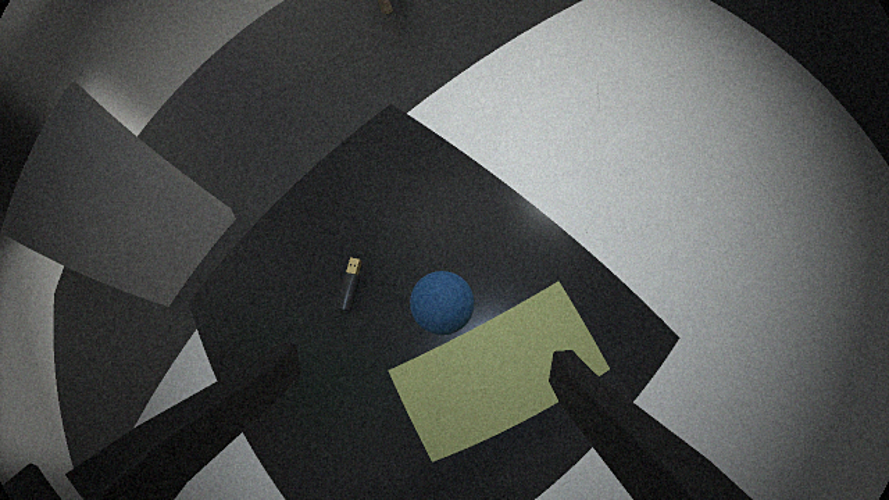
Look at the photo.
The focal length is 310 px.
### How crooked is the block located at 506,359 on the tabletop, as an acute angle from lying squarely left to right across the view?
26 degrees

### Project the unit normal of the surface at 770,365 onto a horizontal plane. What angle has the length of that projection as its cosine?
90 degrees

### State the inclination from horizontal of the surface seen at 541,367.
0 degrees

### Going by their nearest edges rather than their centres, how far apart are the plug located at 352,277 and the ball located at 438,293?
5 centimetres

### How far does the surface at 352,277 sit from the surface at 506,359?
13 centimetres

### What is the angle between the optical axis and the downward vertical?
23 degrees

